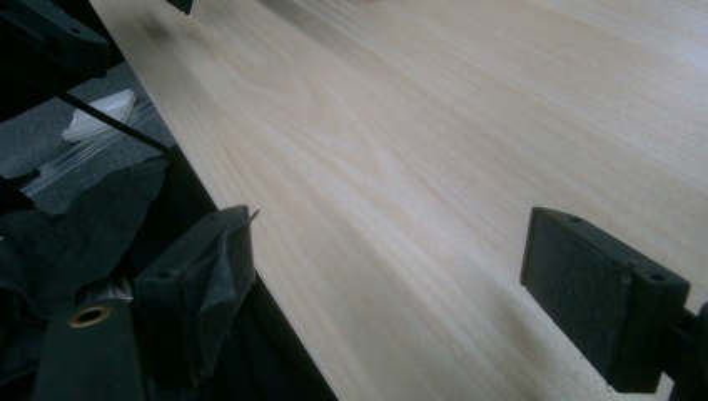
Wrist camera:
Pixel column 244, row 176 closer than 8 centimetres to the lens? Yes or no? no
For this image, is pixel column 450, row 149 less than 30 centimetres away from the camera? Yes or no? yes
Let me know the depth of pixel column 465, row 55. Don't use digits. eighteen centimetres
